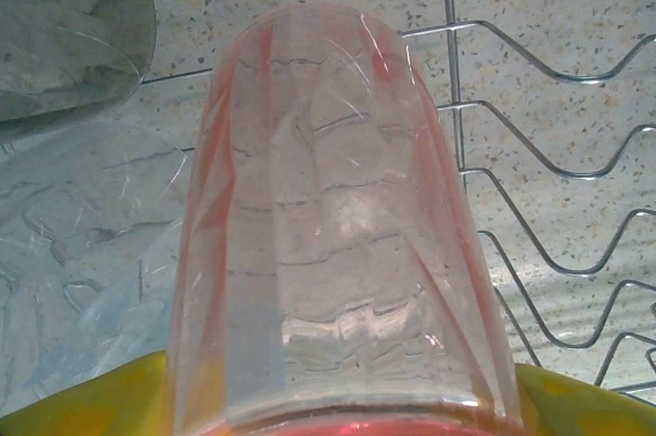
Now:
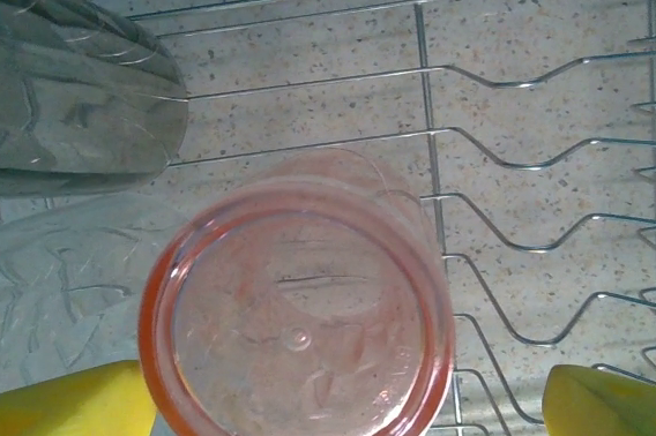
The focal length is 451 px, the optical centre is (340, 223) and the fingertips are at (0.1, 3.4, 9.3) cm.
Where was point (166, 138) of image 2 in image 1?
[133, 50]
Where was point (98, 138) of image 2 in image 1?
[51, 63]
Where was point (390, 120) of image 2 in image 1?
[398, 11]
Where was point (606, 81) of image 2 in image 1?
out of view
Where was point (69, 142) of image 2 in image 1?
[18, 74]
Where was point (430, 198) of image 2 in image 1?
[448, 108]
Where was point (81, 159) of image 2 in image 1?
[37, 93]
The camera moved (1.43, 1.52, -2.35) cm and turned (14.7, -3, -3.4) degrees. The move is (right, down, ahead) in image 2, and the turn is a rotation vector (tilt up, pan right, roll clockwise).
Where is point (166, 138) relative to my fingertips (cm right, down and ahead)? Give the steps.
Same point in image 1: (133, 50)
Lens distortion: small
Without the rotation = (133, 50) rotated by (-14.7, 3, 3.4) degrees = (179, 165)
Parallax in y = 165 - 138 = 27 px
Pixels from centre = 165 - 223 = -58 px
Depth = (focal length · move down - pixels from centre · move ahead) / parallax = (451 · 1.52 - (-58) · (-2.35)) / 27 = (685.52 - 136.3) / 27 = 549.22 / 27 = 20.3 cm
Right of the camera = (x - centre x) · depth / focal length = (166 - 340) · 20.3 / 451 = -7.8 cm
Down from the camera = (y - centre y) · depth / focal length = (138 - 223) · 20.3 / 451 = -3.8 cm
From the fingertips = (right, down, depth) - fingertips = (-7.8, -3.8, 20.3) - (0.1, 3.4, 9.3) = (-7.9, -7.2, 11.0) cm
Would the fingertips close on that exact spot? no
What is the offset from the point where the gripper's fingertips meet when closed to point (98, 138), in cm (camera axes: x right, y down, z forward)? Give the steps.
Same point in image 1: (51, 63)
Lens distortion: small
Without the rotation = (51, 63) rotated by (-14.7, 3, 3.4) degrees = (104, 173)
Parallax in y = 173 - 138 = 35 px
Pixels from centre = 173 - 223 = -50 px
Depth = (focal length · move down - pixels from centre · move ahead) / parallax = (451 · 1.52 - (-50) · (-2.35)) / 35 = (685.52 - 117.5) / 35 = 568.02 / 35 = 16.2 cm
Right of the camera = (x - centre x) · depth / focal length = (98 - 340) · 16.2 / 451 = -8.7 cm
Down from the camera = (y - centre y) · depth / focal length = (138 - 223) · 16.2 / 451 = -3.1 cm
From the fingertips = (right, down, depth) - fingertips = (-8.7, -3.1, 16.2) - (0.1, 3.4, 9.3) = (-8.8, -6.5, 6.9) cm
Would the fingertips close on that exact spot? no
